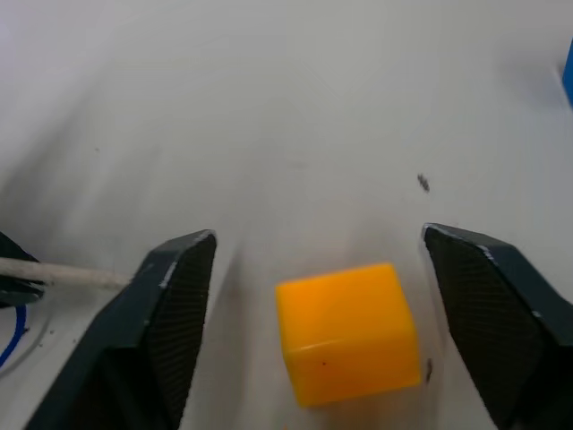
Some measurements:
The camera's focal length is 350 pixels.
Could you tell me whether the yellow block would fit into a gap 3 in wide? Reply YES or NO.
YES
What's the camera's distance to the yellow block? Use a full sentence.
The z-distance from the camera to the yellow block is 3.3 in.
